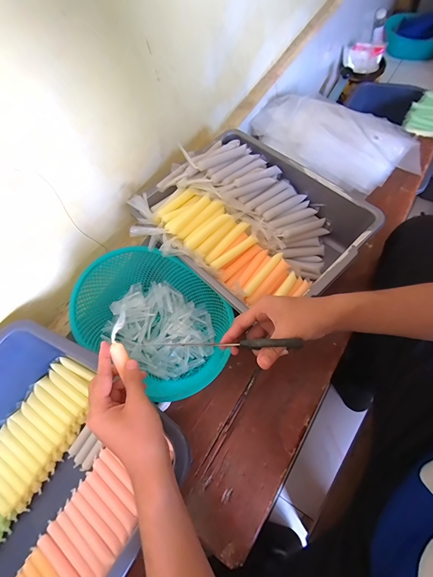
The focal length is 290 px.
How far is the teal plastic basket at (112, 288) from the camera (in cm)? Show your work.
Endpoints: (85, 270), (220, 373)
Actual span ~ 32.1 cm
Span in the image = sqrt((220 - 85)**2 + (373 - 270)**2) = 170 px
Distance from the camera = focal length * actual span / span in the image = 290 * 32.1 / 170 = 54.8 cm
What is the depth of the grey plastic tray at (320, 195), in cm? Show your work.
Endpoints: (213, 142), (350, 263)
Actual span ~ 36.3 cm
Span in the image = sqrt((350 - 213)**2 + (263 - 142)**2) = 183 px
Distance from the camera = focal length * actual span / span in the image = 290 * 36.3 / 183 = 57.5 cm
